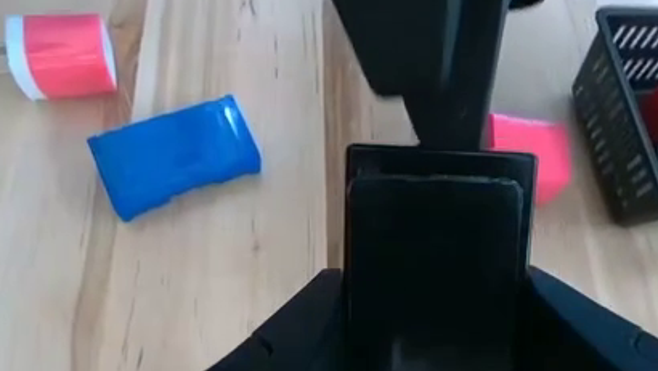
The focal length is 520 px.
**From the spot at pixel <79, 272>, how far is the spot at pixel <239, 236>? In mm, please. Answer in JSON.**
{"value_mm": 64}

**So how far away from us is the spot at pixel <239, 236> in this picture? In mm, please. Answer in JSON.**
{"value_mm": 232}

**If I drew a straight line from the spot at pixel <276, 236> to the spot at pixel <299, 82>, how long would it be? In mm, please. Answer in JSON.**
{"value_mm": 82}

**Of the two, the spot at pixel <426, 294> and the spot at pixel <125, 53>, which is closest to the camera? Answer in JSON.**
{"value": "spot at pixel <426, 294>"}

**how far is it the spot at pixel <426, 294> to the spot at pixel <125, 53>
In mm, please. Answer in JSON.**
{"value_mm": 219}

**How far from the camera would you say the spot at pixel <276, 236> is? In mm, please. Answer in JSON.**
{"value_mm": 234}

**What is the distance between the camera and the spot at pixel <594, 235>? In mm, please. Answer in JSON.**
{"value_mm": 254}

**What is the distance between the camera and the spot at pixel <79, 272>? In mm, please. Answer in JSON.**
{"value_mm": 219}

